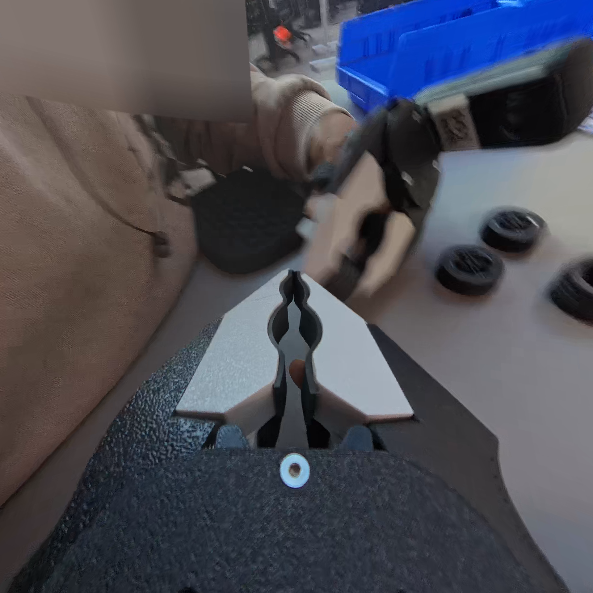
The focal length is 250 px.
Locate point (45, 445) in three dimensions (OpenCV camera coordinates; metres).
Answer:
(-0.166, 0.098, 0.165)

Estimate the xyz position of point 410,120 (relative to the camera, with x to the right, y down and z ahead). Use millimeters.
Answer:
(79, -122, 173)

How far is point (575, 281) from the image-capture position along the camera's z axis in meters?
0.159

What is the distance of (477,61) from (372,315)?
0.391 m

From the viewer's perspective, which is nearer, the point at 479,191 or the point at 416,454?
the point at 416,454

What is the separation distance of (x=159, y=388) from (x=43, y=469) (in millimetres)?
185

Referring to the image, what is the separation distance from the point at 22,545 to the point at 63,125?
0.830ft

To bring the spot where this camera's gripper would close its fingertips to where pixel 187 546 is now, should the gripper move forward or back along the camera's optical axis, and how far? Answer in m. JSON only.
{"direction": "back", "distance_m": 0.112}

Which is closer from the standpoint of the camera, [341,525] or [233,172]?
[341,525]

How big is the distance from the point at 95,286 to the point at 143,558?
0.187m

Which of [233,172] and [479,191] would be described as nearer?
[479,191]

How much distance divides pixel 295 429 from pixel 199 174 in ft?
1.205

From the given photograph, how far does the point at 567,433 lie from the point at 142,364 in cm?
27.9

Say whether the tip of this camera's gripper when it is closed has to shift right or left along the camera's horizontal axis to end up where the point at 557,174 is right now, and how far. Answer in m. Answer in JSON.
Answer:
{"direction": "right", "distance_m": 0.270}

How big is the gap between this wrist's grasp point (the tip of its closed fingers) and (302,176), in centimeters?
17.4

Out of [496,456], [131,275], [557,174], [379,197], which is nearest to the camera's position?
[496,456]

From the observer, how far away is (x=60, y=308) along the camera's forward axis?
156mm

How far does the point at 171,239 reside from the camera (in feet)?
0.784

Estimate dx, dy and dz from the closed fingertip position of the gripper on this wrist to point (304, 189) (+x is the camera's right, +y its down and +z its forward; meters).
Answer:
(0.009, -0.109, 0.136)

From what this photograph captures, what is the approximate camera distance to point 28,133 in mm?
146

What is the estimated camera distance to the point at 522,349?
0.528 ft

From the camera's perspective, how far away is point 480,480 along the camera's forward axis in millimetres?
52

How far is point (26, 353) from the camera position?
14.1cm

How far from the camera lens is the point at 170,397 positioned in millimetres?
67

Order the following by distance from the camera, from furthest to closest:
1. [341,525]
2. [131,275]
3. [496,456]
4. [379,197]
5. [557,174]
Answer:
[557,174] > [131,275] > [379,197] > [496,456] > [341,525]

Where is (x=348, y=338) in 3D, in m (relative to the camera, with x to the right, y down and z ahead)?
(0.018, 0.015, 0.087)

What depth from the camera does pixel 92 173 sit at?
6.75 inches
